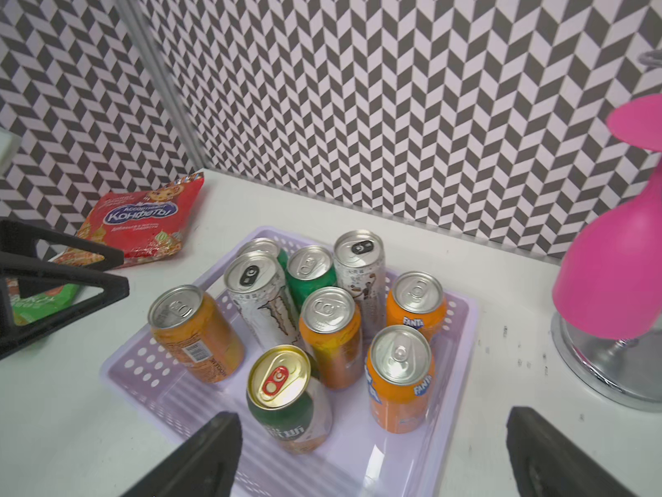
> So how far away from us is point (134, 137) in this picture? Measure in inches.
Roughly 27.0 in from the viewpoint.
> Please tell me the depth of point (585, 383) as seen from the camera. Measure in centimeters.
About 30.1 cm.
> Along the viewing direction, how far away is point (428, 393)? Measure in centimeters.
24.0 cm from the camera.
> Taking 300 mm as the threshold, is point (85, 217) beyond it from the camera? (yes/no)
yes
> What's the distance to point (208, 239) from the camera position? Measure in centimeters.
I'd estimate 57.8 cm.
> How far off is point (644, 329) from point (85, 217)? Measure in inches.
Best guess: 36.0 in.
